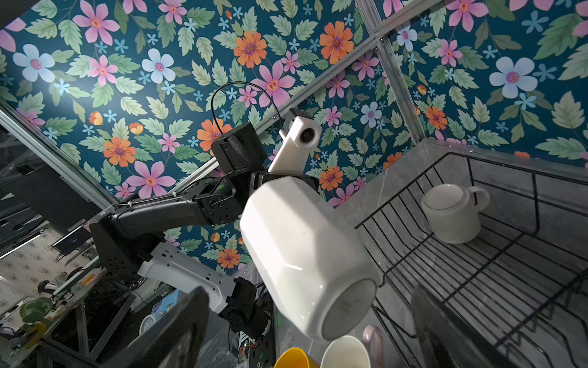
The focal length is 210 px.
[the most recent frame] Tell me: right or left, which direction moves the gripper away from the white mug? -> Left
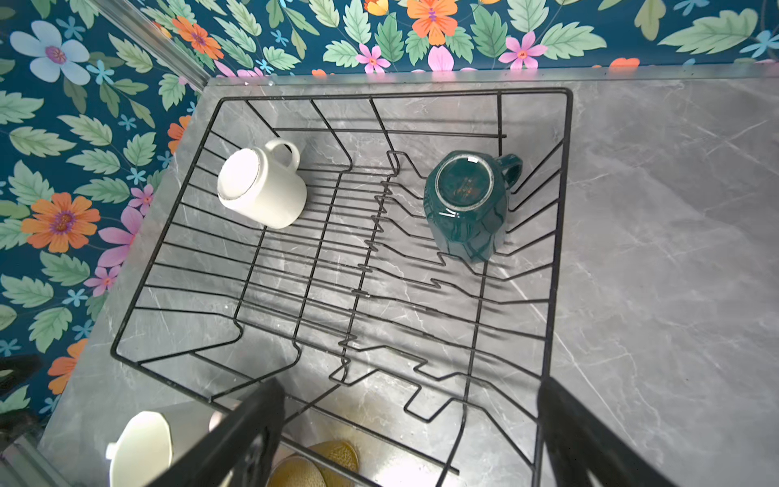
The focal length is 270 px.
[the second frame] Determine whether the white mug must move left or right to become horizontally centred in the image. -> Right
